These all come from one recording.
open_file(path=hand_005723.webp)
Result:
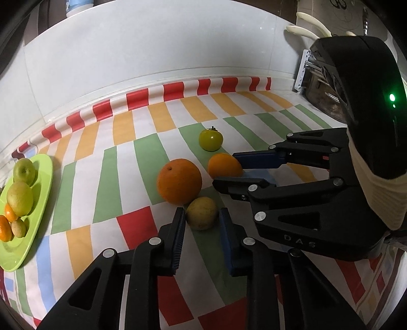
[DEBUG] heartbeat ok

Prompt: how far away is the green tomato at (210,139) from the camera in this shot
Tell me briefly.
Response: Approximately 18.3 centimetres.

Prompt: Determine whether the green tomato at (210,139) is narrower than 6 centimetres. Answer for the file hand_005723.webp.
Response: Yes

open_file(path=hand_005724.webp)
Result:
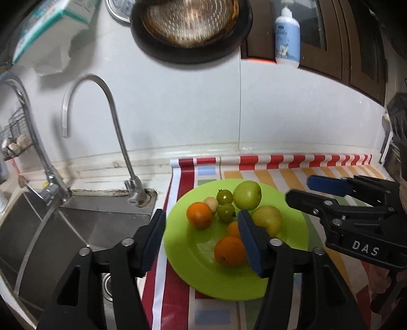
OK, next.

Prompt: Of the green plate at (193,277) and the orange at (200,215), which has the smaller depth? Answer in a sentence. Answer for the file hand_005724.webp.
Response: That would be the green plate.

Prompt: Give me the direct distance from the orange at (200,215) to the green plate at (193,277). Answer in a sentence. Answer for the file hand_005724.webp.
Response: That's roughly 8.6 centimetres.

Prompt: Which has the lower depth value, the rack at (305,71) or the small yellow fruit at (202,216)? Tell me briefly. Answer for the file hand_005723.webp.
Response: The small yellow fruit, by the look of it.

